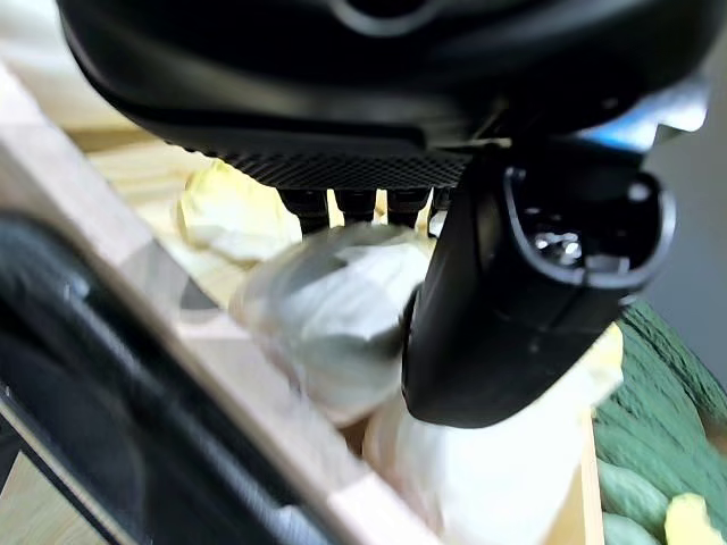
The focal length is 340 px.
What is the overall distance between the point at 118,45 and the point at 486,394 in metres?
0.082

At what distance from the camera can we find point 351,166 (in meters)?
0.070

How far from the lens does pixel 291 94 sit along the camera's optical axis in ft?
0.151

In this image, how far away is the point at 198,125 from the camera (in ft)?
0.176

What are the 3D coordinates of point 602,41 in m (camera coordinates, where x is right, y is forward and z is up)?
(0.025, 0.038, 0.028)

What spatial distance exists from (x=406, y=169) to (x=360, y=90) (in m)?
0.030

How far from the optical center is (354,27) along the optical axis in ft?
0.125

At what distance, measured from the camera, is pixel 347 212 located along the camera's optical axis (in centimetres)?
11.4

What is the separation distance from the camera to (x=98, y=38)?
0.135 feet

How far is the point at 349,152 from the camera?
0.203 feet

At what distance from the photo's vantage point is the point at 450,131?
0.052 meters

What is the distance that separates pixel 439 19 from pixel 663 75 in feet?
0.097

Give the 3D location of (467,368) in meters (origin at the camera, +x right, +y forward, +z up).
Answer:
(0.018, 0.070, -0.016)

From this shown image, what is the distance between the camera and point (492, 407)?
0.077 meters

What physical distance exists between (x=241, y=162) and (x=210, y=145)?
12 millimetres

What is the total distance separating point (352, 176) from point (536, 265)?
0.153ft

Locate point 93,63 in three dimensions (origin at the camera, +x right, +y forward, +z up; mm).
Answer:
(-38, 45, 30)

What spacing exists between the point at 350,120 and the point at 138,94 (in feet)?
0.099
